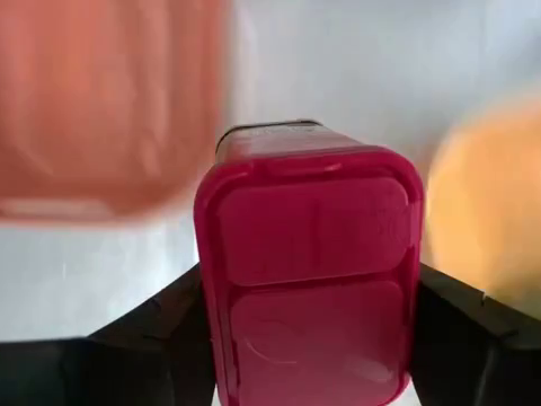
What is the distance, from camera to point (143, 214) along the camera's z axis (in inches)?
11.81

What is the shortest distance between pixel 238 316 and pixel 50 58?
0.987 ft

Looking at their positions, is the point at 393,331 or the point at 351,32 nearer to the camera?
the point at 393,331

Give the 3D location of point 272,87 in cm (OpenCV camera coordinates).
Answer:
(0.2, -9.5, 29.9)

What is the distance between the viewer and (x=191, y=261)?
0.30 m

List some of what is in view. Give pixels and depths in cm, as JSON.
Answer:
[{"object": "red square tin", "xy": [310, 281], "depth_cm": 7.3}]

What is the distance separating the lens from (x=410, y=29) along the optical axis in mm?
301

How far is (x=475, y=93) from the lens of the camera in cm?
30.6

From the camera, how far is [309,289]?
0.243 feet

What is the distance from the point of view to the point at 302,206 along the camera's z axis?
6.9cm

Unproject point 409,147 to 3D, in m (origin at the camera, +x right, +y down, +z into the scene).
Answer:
(0.118, -0.047, 0.307)

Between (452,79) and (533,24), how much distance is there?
85 millimetres

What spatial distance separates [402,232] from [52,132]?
300 mm

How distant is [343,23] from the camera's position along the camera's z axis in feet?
0.98

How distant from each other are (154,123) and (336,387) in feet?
0.85

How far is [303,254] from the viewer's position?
0.235 feet

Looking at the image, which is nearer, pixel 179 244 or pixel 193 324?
pixel 193 324
